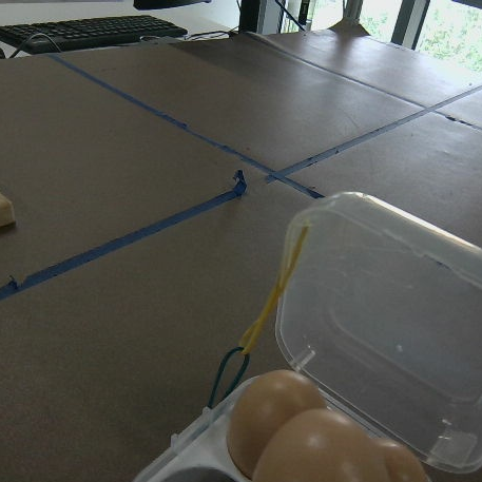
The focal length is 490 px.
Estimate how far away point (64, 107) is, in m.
0.537
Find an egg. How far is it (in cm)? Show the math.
Location: (321, 461)
Edge pixels: (261, 457), (382, 457)
Apparent size = 382 − 261 = 121 px
Real size ≈ 3.9 cm
Distance = focal length × real size / apparent size = 490 × 3.9 / 121 = 15.8 cm
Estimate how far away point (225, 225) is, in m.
0.406
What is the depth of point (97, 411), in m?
0.246
